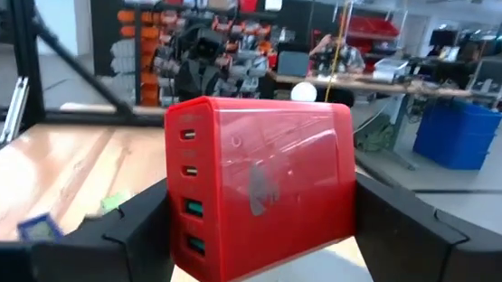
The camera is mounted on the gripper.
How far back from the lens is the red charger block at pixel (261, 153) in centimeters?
~7.7 cm
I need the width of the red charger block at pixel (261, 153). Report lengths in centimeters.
~5.8 cm
